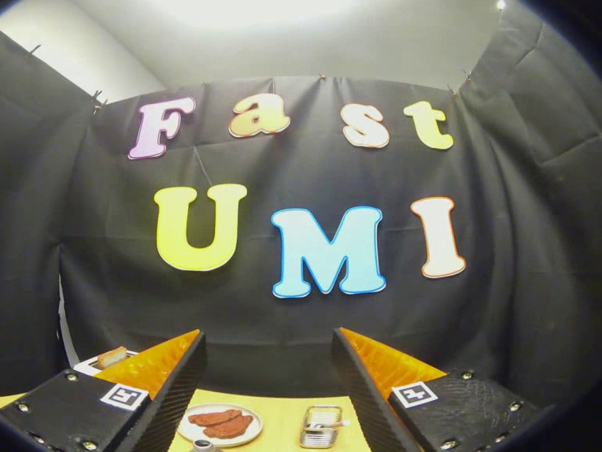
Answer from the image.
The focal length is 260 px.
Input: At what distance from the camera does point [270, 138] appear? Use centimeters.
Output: roughly 80.8 cm
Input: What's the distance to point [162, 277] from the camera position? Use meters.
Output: roughly 0.691 m
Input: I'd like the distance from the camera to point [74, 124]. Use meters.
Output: roughly 0.753 m
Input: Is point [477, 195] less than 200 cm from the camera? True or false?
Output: true
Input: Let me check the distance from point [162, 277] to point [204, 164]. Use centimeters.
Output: roughly 44.0 cm
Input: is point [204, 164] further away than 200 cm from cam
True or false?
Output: false
